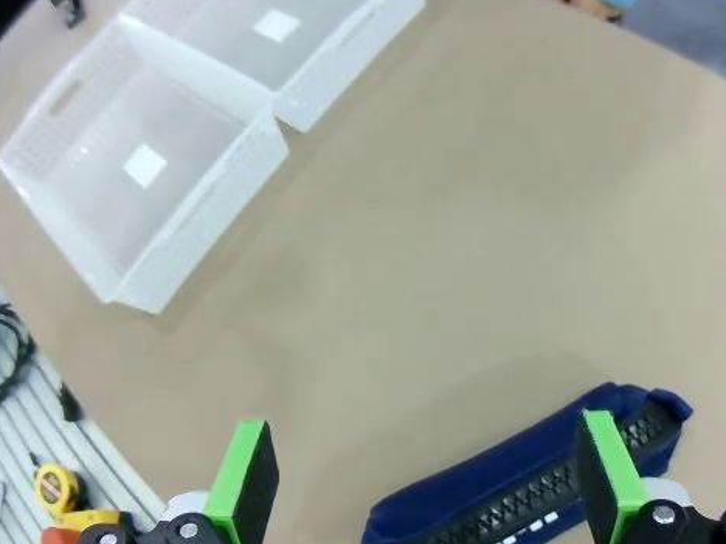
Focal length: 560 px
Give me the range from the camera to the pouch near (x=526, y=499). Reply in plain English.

The range from the camera to the pouch near (x=526, y=499) is 10.8 in.

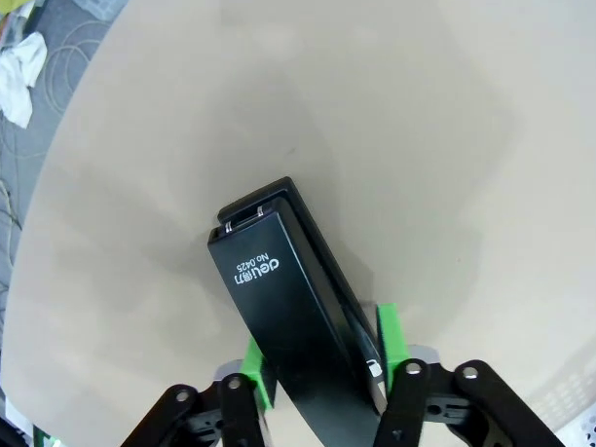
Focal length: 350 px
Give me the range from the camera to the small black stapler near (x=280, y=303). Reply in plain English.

The range from the camera to the small black stapler near (x=280, y=303) is 4.2 in.

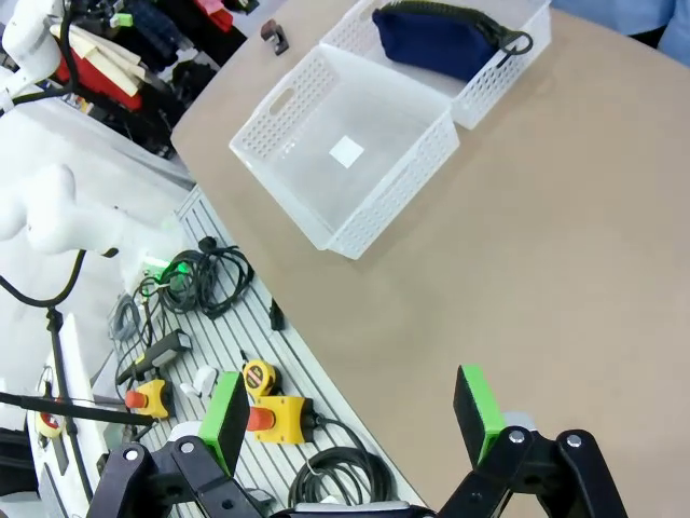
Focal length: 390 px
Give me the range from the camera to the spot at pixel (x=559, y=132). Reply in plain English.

The range from the camera to the spot at pixel (x=559, y=132) is 15.2 in.

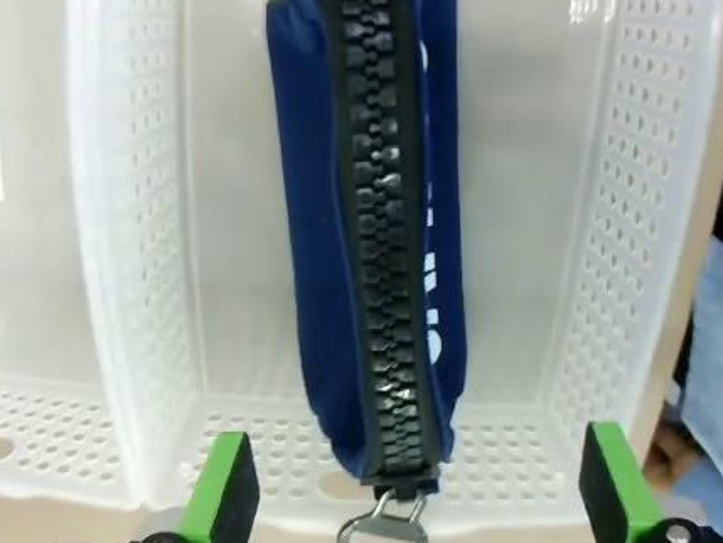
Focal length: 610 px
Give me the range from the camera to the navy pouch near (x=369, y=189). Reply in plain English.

The range from the camera to the navy pouch near (x=369, y=189) is 6.9 in.

